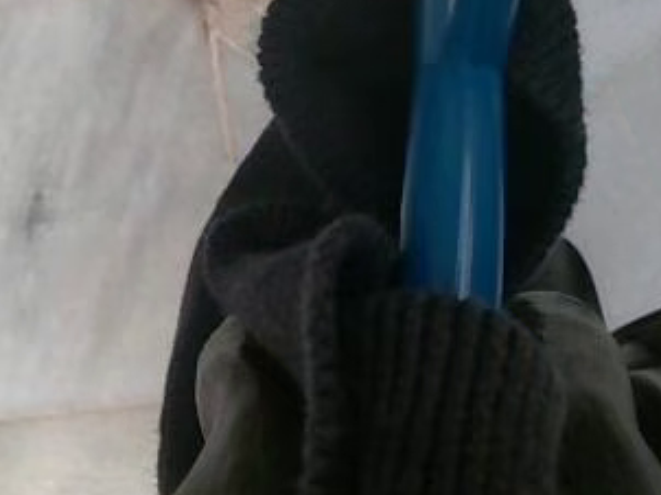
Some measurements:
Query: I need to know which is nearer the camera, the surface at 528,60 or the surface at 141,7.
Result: surface at 528,60
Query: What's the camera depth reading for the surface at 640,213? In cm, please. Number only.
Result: 61.0
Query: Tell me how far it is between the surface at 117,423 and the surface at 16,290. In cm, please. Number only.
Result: 12.8
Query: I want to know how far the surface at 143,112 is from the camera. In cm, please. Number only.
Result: 65.5
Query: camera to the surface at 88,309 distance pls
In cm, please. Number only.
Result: 66.0
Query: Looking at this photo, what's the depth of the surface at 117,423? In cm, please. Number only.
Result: 65.9
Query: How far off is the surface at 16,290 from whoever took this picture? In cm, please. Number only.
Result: 66.8
